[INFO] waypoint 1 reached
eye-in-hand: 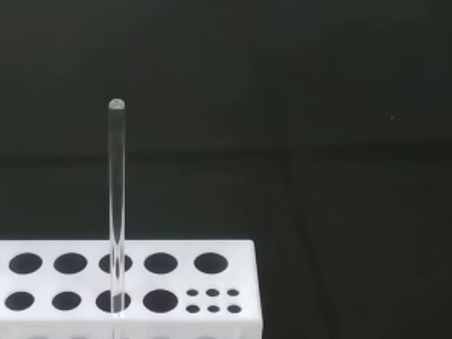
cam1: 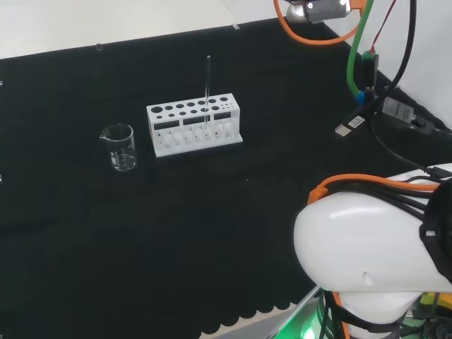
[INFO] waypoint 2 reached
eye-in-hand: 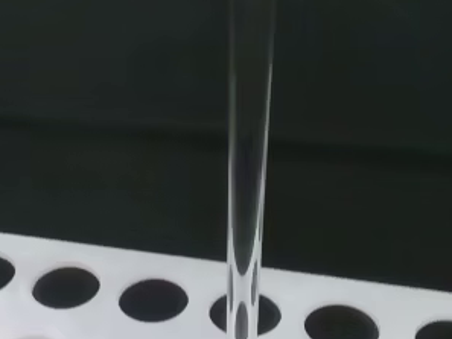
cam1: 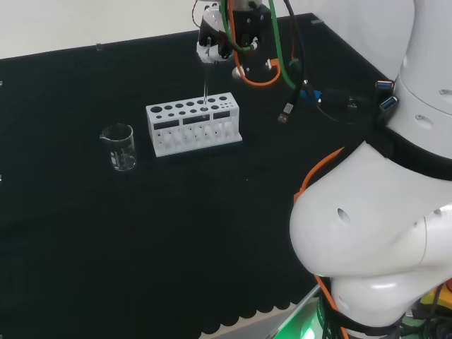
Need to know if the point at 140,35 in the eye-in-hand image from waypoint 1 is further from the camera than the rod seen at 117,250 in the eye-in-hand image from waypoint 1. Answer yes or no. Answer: yes
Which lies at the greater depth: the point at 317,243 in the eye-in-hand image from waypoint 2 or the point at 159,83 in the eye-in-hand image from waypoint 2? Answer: The point at 159,83 in the eye-in-hand image from waypoint 2 is further.
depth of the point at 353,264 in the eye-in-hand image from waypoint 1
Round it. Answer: 72 centimetres, roughly.
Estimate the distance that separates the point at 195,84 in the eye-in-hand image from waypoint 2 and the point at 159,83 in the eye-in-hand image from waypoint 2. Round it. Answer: My estimate is 2 centimetres.
